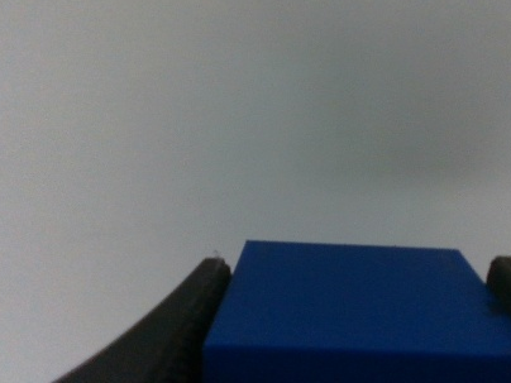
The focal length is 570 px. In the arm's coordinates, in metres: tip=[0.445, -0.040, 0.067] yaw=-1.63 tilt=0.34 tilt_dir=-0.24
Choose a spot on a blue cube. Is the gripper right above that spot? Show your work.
Blue cube: at (362, 312)
Spot straight below the gripper: (350, 312)
Error right in the image ≈ 0.000 m
Error up in the image ≈ 0.005 m
Image right, in the arm's axes = (cos(yaw), sin(yaw)) = (cos(-1.63), sin(-1.63)) = (-0.059, -0.998)
Image up, in the arm's axes = (-sin(yaw), cos(yaw)) = (0.998, -0.059)
Move = error right · image right + error up · image up = 0.000 · (-0.059, -0.998) + 0.005 · (0.998, -0.059) = (0.005, 0.000) m
Target = tip + move = (0.445, -0.040) + (0.005, 0.000) = (0.450, -0.040) m
Length of the move = √(0.005² + 0.000²) = 0.005 m
Lined up (within 0.02 m)? 0.005 < 0.02, so yes
